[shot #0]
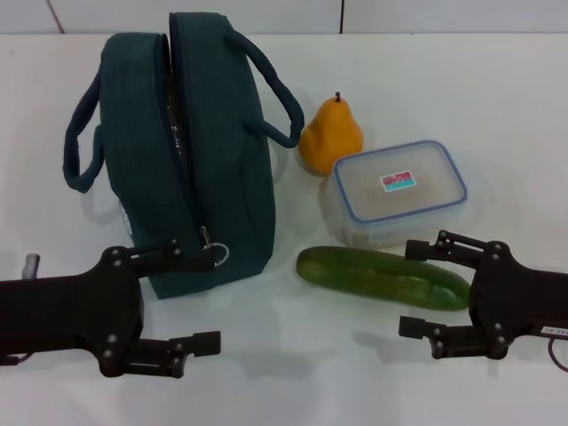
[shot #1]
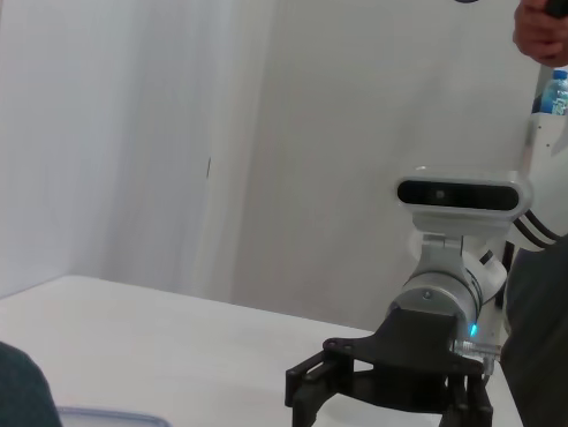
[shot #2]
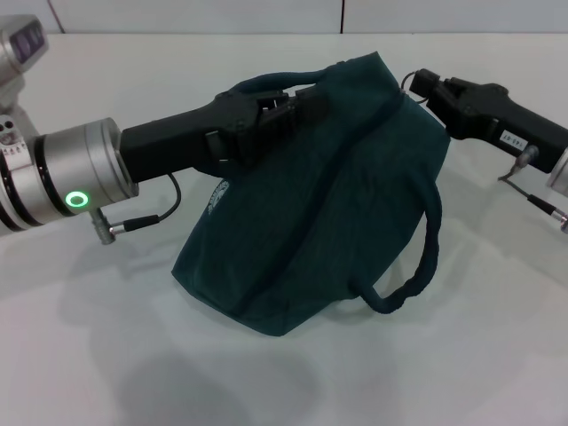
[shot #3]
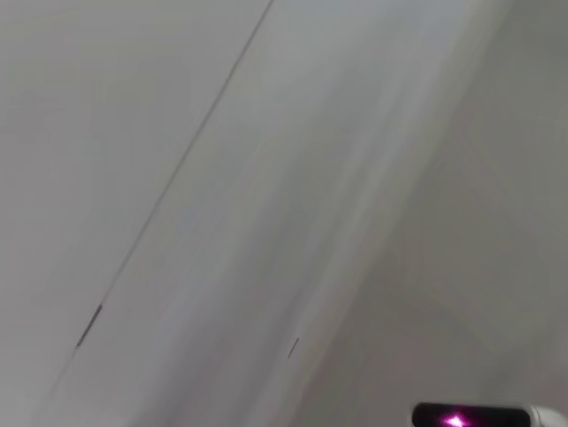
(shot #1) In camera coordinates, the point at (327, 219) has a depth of 1836 millimeters.
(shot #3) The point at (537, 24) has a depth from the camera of 1734 millimeters.
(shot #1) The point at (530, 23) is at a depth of 791 millimeters.
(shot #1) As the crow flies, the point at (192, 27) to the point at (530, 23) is 602 millimeters.
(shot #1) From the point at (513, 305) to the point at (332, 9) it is 926 millimeters.
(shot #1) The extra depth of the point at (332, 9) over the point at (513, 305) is 587 millimeters.
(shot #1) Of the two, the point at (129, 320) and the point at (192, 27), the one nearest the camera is the point at (129, 320).
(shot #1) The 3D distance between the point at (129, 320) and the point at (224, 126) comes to 722 millimeters.
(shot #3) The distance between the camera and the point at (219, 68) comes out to 634 millimeters.
